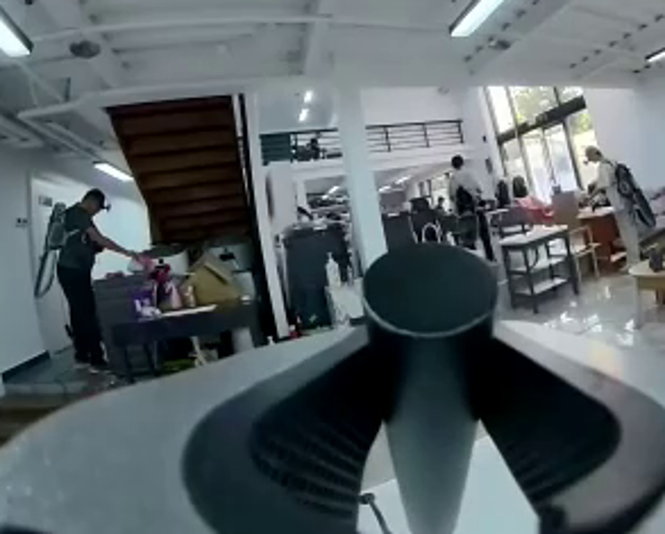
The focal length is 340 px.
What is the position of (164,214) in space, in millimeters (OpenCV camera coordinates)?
(-2185, -581, 4406)

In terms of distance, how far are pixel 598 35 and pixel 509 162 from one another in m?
2.728

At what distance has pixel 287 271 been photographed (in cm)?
336.7

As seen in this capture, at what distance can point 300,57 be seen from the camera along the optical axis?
2745 millimetres

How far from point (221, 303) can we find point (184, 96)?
1.882 metres

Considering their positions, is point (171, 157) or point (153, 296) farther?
point (171, 157)

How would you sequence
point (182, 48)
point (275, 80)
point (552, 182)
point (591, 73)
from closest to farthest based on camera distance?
point (182, 48) → point (275, 80) → point (591, 73) → point (552, 182)

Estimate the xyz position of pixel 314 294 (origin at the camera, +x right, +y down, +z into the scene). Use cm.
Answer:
(-16.6, 25.0, 327.0)

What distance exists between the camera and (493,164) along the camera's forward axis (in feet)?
16.147

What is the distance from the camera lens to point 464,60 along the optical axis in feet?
10.294

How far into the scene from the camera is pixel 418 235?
371.8cm

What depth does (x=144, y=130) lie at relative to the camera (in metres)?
3.335

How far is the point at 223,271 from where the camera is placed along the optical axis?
3006mm

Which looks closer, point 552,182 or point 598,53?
point 598,53

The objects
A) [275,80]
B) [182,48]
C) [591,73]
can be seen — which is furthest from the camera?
[591,73]

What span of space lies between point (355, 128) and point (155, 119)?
211.3 centimetres

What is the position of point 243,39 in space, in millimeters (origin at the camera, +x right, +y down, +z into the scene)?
(-825, -1798, 2446)

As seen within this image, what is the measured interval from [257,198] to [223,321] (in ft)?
3.937

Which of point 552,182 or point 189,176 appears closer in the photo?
point 189,176

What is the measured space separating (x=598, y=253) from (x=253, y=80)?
453.2 cm

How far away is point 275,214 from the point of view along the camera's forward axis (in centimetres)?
423.5

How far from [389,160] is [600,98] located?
160.45 inches

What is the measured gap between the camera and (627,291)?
2.780 m
